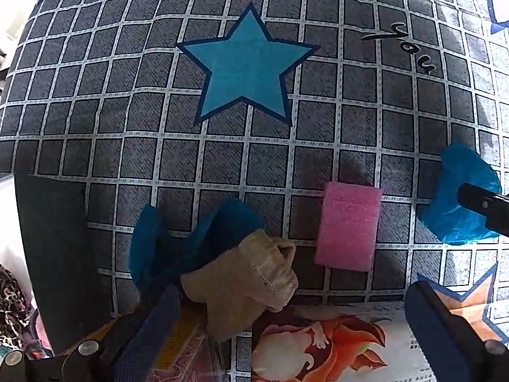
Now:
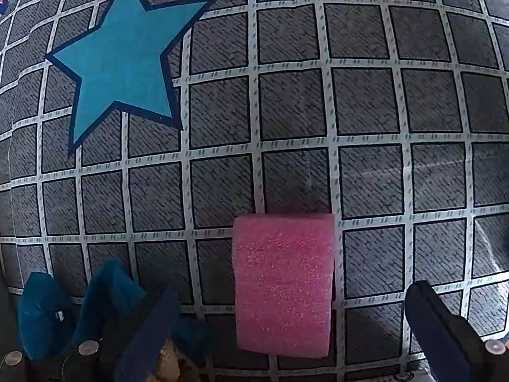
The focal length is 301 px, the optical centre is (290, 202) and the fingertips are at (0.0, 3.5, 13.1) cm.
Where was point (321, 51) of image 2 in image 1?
[377, 98]
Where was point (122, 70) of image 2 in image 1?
[249, 77]
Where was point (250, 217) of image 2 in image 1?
[335, 184]
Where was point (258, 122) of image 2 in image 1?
[339, 132]
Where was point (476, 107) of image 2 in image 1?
[457, 143]
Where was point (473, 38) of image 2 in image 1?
[462, 103]
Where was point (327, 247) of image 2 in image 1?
[375, 208]
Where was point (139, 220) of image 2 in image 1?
[252, 177]
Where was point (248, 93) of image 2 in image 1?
[335, 114]
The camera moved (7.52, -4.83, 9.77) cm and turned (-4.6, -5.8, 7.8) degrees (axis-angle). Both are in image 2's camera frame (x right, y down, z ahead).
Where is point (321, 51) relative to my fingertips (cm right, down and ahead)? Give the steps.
In image 1: (377, 98)
Lens distortion: too large to triangulate
Depth by eye ≈ 14.7 cm
Right of the camera ≈ 1.7 cm
Down from the camera ≈ -8.1 cm
From the fingertips = (right, down, depth) - fingertips = (1.7, -8.1, 14.7) - (0.0, 3.5, 13.1) = (1.7, -11.6, 1.6) cm
Between the fingers? no
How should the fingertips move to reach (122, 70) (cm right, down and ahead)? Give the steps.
In image 1: (249, 77)
Lens distortion: too large to triangulate
Depth by eye ≈ 15.1 cm
Right of the camera ≈ -10.3 cm
Down from the camera ≈ -8.1 cm
From the fingertips = (right, down, depth) - fingertips = (-10.3, -8.1, 15.1) - (0.0, 3.5, 13.1) = (-10.3, -11.6, 2.0) cm
Between the fingers? no
